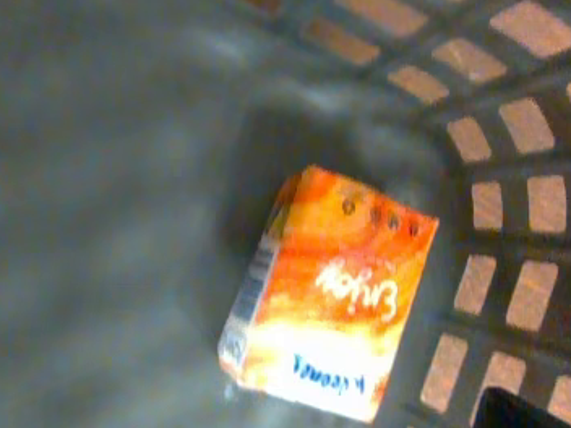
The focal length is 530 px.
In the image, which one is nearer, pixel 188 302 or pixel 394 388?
pixel 188 302

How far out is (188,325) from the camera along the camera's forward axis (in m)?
0.184

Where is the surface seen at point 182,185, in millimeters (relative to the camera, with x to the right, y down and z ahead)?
(-36, -10, 182)

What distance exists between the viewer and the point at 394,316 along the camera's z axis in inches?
6.99

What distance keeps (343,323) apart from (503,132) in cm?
8.2

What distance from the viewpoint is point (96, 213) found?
0.563ft

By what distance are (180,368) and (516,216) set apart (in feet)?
0.414

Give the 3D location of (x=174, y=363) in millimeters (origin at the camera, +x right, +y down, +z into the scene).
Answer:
(-40, 54, 183)

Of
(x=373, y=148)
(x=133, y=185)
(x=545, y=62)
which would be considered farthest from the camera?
(x=373, y=148)

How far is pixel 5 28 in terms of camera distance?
16.0 centimetres

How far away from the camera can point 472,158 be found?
20.0 cm

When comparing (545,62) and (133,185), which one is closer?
(545,62)

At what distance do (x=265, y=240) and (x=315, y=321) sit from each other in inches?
1.27

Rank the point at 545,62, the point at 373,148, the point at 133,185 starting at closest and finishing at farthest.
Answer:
the point at 545,62
the point at 133,185
the point at 373,148

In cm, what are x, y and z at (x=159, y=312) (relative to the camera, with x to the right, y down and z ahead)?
(-4.4, 3.5, 18.0)

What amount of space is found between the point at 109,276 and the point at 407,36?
0.401ft

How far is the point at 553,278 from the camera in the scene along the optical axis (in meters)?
0.170

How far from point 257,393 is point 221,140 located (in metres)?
0.094

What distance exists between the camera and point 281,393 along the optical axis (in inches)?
6.76

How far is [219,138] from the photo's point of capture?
0.186 meters

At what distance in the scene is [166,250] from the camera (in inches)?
7.11

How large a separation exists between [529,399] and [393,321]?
44 mm
